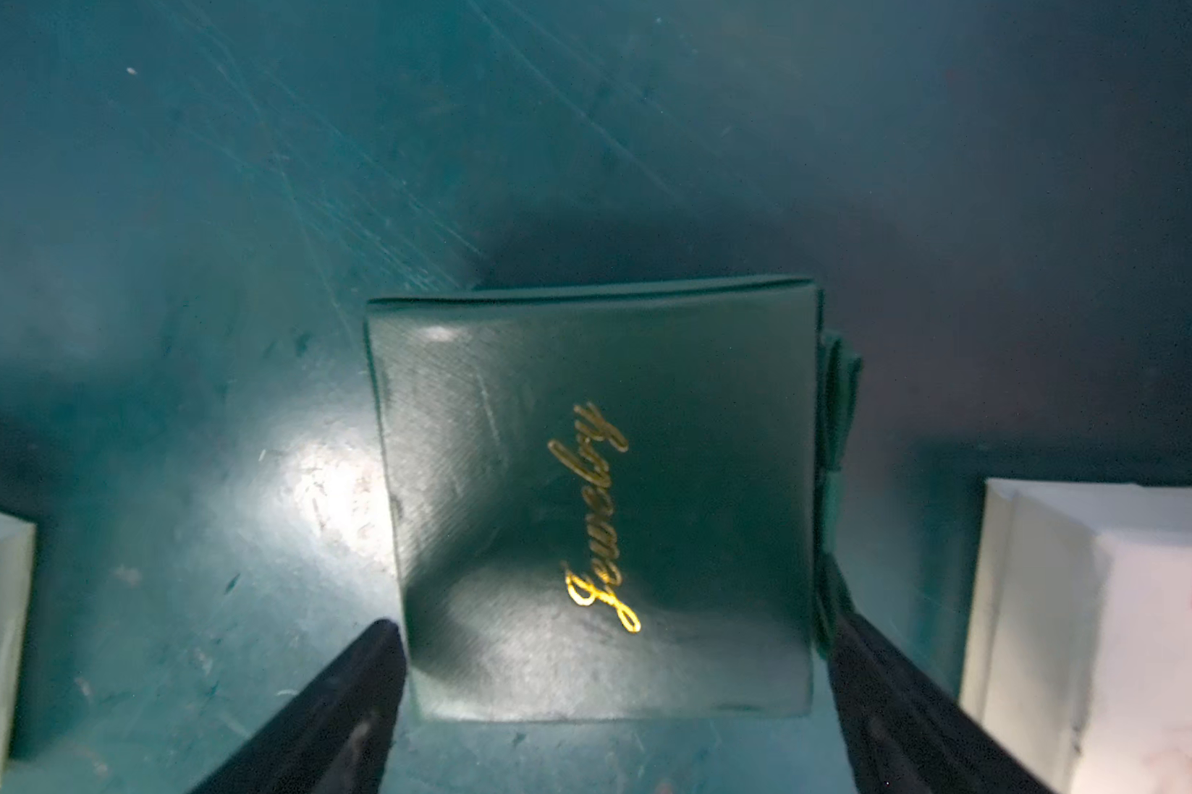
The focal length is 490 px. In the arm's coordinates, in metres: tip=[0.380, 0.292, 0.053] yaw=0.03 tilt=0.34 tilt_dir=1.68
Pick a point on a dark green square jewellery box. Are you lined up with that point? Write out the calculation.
Dark green square jewellery box: pixel (608, 427)
Spot straight below the gripper: (630, 658)
Gap right in the picture: about -0.005 m
Gap up in the picture: about 0.043 m
Picture right, in the arm's axes = (cos(yaw), sin(yaw)) = (cos(0.03), sin(0.03)) = (1.000, 0.030)
Picture up, in the arm's axes = (-sin(yaw), cos(yaw)) = (-0.030, 1.000)
Move = gap right * picture right + gap up * picture up = -0.005 * (1.000, 0.030) + 0.043 * (-0.030, 1.000) = (-0.006, 0.043) m
Goal = tip + move = (0.380, 0.292) + (-0.006, 0.043) = (0.374, 0.335) m
Distance to move = sqrt((-0.006)^2 + 0.043^2) = 0.043 m
Lined up (within 0.02 m)? 0.043 >= 0.02, so no
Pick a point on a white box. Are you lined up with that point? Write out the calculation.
White box: pixel (1134, 659)
Spot straight below the gripper: (630, 658)
Gap right in the picture: about 0.098 m
Gap up in the picture: about 0.000 m
Picture right, in the arm's axes = (cos(yaw), sin(yaw)) = (cos(0.03), sin(0.03)) = (1.000, 0.030)
Picture up, in the arm's axes = (-sin(yaw), cos(yaw)) = (-0.030, 1.000)
Move = gap right * picture right + gap up * picture up = 0.098 * (1.000, 0.030) + 0.000 * (-0.030, 1.000) = (0.098, 0.003) m
Goal = tip + move = (0.380, 0.292) + (0.098, 0.003) = (0.478, 0.295) m
Distance to move = sqrt(0.098^2 + 0.003^2) = 0.098 m
Lined up (within 0.02 m)? 0.098 >= 0.02, so no
